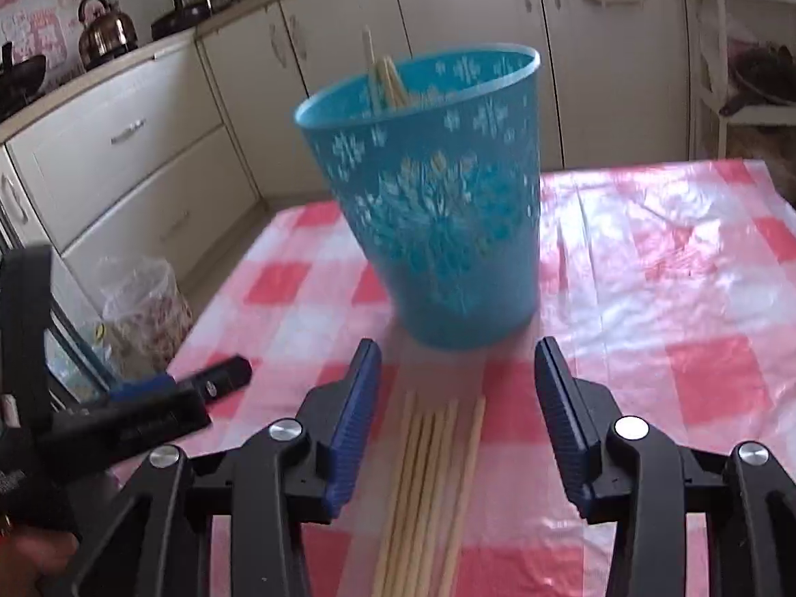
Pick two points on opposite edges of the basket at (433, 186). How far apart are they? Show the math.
True size ≈ 18.9 cm
Edges: (408, 61), (498, 339)
Size in pixels = √((498 − 408)² + (339 − 61)²) = 292 px
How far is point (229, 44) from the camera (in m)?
1.12
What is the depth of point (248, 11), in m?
1.04
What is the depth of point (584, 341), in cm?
24.4
